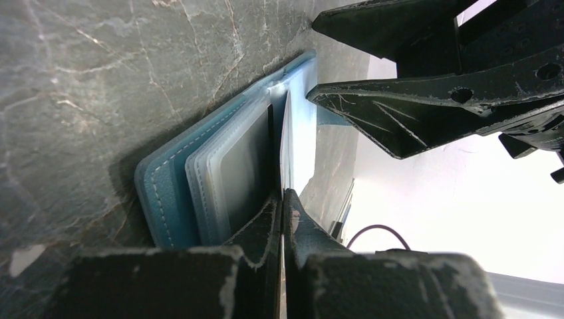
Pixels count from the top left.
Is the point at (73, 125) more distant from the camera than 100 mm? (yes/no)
No.

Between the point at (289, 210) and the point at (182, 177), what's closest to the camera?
The point at (182, 177).

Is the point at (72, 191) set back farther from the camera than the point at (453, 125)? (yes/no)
No.

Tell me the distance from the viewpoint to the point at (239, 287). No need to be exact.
35 mm.

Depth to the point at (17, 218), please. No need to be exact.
53 mm.

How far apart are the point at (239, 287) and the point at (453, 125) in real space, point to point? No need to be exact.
169 mm.

